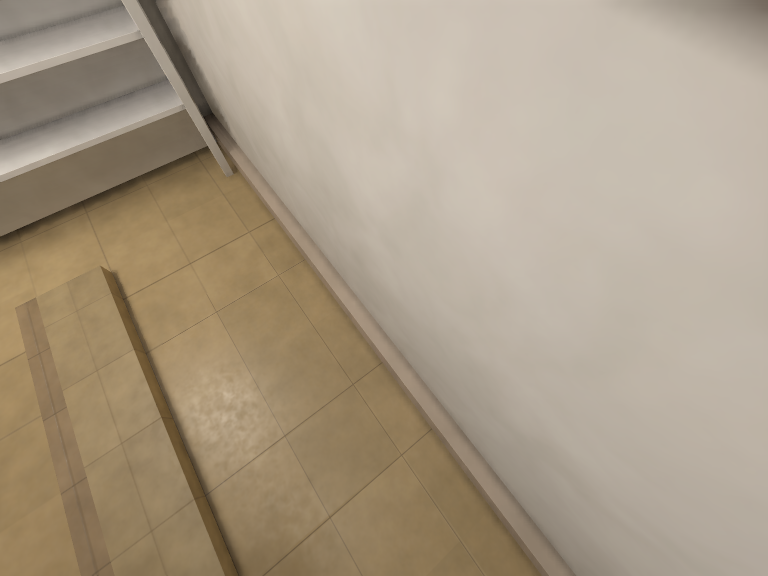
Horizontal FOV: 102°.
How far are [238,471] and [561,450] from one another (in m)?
1.554

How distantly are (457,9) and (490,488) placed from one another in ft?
5.509

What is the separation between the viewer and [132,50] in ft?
6.268

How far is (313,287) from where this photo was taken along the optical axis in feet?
6.787

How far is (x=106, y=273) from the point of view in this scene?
2.036m

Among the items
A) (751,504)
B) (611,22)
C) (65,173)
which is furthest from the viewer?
(65,173)

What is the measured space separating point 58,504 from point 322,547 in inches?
52.55

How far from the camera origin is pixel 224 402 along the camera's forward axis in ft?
5.734

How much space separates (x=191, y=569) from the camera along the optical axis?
1.350 m

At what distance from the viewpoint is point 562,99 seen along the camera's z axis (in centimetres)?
31.9

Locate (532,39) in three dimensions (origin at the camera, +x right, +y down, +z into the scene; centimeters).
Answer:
(14.9, -25.0, 31.1)

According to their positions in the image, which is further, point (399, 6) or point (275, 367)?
point (275, 367)

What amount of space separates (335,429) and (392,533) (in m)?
0.548

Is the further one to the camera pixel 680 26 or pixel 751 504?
pixel 751 504

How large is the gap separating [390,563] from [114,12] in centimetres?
321.3

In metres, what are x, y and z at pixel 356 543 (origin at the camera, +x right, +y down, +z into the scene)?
(-0.131, 1.214, 1.470)

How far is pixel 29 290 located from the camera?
6.742 feet

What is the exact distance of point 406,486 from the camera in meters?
1.572

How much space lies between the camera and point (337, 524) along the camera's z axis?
150.2 centimetres

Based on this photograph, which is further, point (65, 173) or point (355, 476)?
point (65, 173)

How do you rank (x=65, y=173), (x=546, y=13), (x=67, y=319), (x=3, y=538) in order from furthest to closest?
(x=65, y=173)
(x=67, y=319)
(x=3, y=538)
(x=546, y=13)

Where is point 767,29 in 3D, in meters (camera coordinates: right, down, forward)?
(0.244, -0.165, 0.197)

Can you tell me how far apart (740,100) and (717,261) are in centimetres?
13.8
